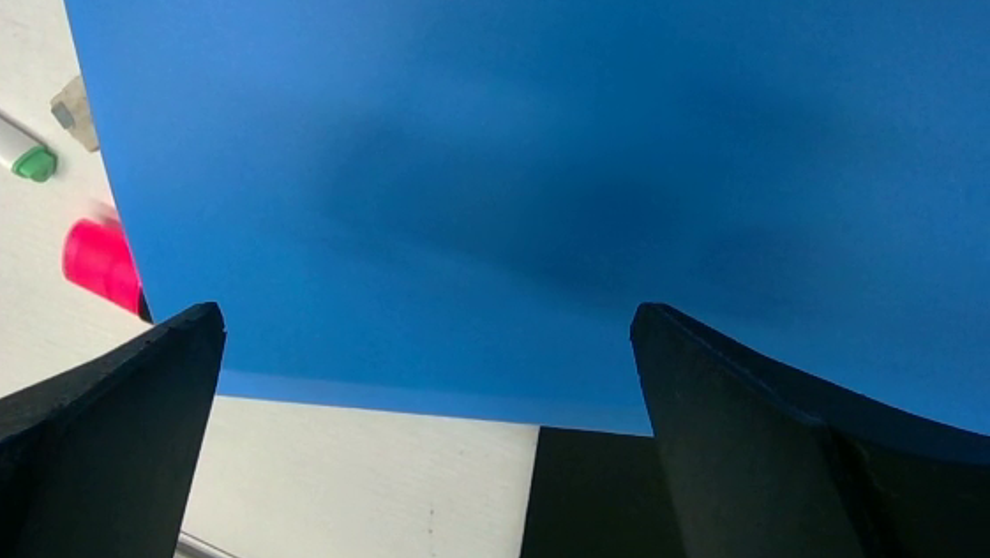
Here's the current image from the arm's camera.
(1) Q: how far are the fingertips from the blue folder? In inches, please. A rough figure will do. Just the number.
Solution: 2
